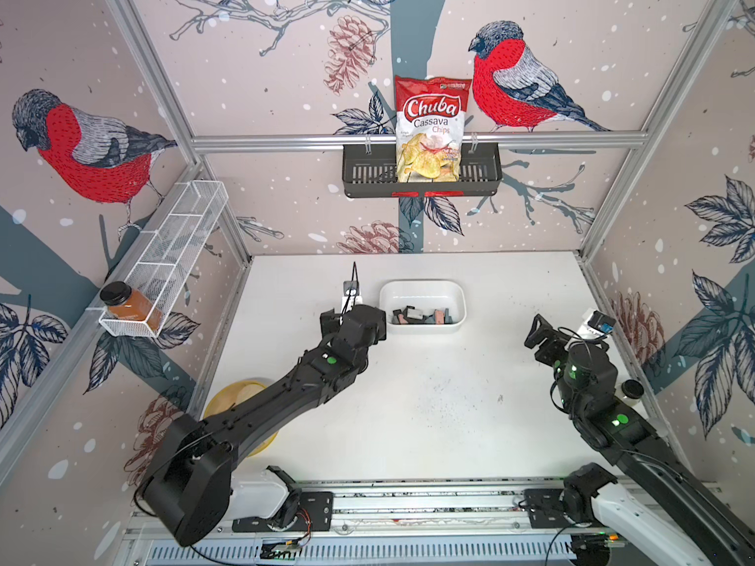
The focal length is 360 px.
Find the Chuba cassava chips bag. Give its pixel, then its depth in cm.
(429, 111), 86.5 cm
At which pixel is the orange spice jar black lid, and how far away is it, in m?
(122, 301), 0.604 m
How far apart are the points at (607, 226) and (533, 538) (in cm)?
91.6
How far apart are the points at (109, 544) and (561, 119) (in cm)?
139.0
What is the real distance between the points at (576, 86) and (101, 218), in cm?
108.8
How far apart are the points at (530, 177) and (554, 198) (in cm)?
12.9
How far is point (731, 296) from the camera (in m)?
0.738
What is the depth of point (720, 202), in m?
0.752
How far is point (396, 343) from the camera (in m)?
0.995
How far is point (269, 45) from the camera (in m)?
0.803
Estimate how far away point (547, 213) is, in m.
1.182
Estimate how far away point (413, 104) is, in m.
0.866
